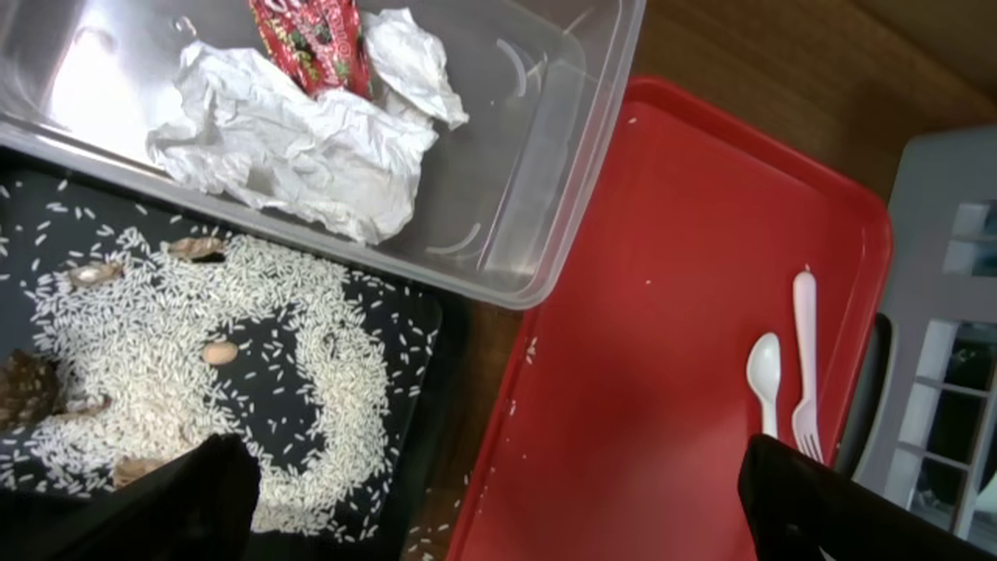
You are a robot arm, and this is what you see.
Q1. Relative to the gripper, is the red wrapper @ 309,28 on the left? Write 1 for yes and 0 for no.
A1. 1

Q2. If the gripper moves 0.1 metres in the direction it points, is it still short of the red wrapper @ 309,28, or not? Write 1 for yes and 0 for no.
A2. 1

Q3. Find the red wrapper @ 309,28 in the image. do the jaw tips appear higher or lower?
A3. The jaw tips are lower in the image.

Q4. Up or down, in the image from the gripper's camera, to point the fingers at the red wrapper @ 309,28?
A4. Up, in the image.

